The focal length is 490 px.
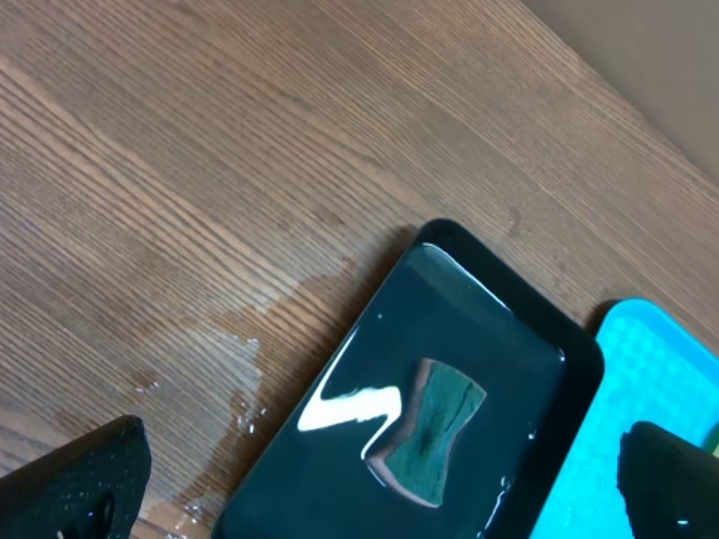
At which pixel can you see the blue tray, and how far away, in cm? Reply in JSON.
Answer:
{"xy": [599, 442], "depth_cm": 39.6}

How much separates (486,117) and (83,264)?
0.342m

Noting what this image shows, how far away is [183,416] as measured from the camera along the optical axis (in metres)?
0.313

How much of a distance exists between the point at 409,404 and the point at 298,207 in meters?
0.167

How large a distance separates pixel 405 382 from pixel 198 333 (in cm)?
14.9

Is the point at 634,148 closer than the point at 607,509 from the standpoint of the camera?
No

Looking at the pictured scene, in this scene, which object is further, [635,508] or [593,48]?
[593,48]

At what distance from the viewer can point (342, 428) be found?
0.338 metres

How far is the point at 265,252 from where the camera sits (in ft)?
1.153

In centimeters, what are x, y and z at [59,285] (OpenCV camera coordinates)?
(-18.5, 1.0, 30.9)

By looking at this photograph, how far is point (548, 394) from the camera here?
1.278 feet

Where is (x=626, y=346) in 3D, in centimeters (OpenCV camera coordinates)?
(24.2, 7.0, 42.5)

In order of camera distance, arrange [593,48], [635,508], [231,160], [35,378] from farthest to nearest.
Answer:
1. [593,48]
2. [231,160]
3. [35,378]
4. [635,508]

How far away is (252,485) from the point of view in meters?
0.315

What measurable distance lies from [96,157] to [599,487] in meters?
0.454

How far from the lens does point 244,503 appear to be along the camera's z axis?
12.26 inches

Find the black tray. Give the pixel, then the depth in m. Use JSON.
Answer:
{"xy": [489, 336], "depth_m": 0.386}

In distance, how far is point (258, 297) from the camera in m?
0.343

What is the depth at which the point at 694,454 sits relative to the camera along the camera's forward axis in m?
0.074
